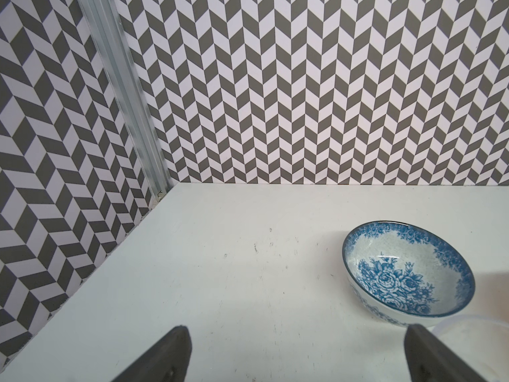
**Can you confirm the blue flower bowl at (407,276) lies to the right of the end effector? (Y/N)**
Y

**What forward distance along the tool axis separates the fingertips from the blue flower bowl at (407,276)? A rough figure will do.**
5 in

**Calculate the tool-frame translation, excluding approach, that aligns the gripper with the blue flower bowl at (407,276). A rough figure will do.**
5 in right and 4 in down

